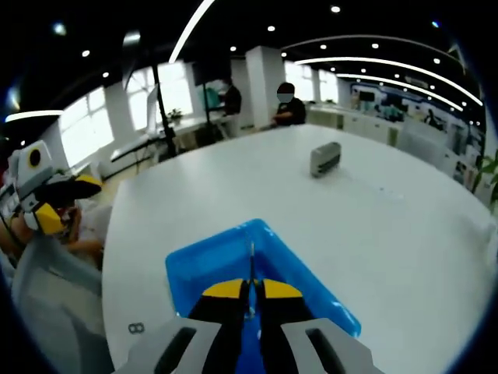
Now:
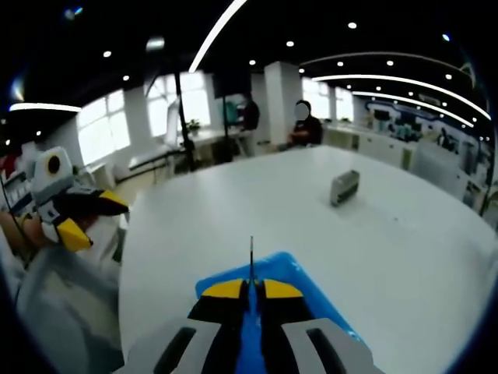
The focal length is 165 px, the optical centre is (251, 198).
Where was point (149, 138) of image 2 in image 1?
[131, 132]
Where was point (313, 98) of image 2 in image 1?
[297, 81]
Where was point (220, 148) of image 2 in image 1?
[203, 135]
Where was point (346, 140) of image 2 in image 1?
[331, 120]
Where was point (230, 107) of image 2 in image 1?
[211, 93]
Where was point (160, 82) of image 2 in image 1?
[141, 76]
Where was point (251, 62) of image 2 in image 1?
[232, 48]
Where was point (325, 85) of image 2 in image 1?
[308, 68]
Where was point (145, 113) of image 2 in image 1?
[127, 107]
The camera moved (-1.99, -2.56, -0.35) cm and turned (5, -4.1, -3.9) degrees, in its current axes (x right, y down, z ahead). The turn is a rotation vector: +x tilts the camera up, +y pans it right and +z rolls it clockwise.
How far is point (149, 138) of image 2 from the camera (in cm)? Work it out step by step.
Match in image 1: (131, 132)
Lens distortion: too large to triangulate
Depth by eye ≈ 311.9 cm
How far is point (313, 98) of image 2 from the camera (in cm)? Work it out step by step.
Match in image 1: (297, 81)
Lens distortion: too large to triangulate
Depth by eye ≈ 427.1 cm
